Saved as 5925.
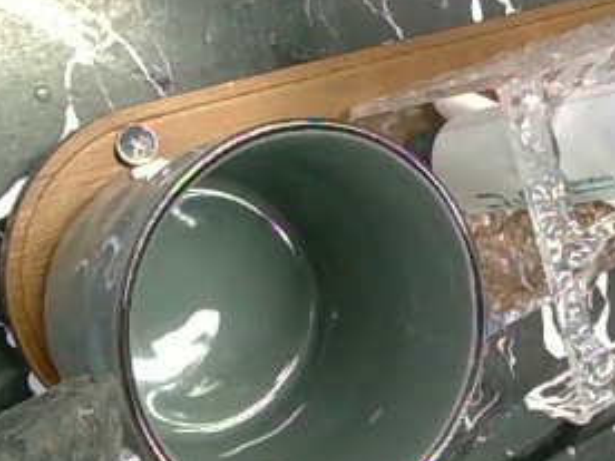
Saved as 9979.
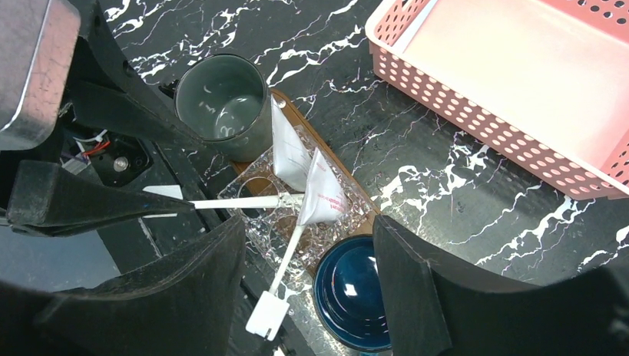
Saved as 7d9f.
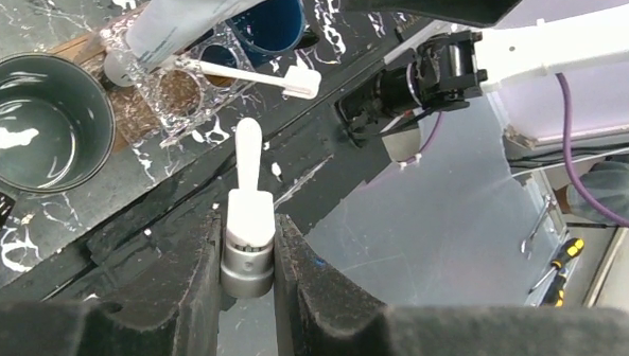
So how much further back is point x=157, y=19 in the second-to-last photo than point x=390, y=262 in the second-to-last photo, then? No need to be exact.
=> I'd say 14 inches.
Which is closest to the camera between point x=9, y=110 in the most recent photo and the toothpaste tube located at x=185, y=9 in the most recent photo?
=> The closer one is the toothpaste tube located at x=185, y=9 in the most recent photo.
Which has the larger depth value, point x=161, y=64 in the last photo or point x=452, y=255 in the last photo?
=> Point x=452, y=255 in the last photo is further.
